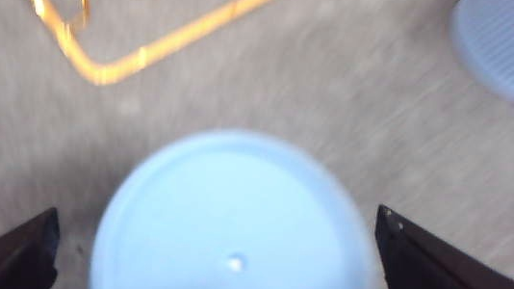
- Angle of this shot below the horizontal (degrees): 67
